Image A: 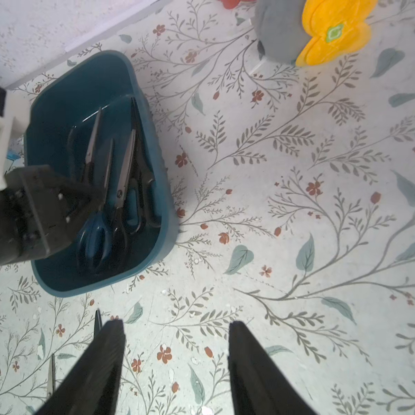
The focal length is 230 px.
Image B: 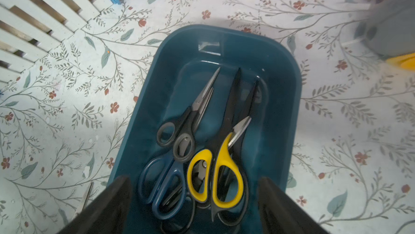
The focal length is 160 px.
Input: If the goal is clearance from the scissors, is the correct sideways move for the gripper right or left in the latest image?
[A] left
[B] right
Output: B
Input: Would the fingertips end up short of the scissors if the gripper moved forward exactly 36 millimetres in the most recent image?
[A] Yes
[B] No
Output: A
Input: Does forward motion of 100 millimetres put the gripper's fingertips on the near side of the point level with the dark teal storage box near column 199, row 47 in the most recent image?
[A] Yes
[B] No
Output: A
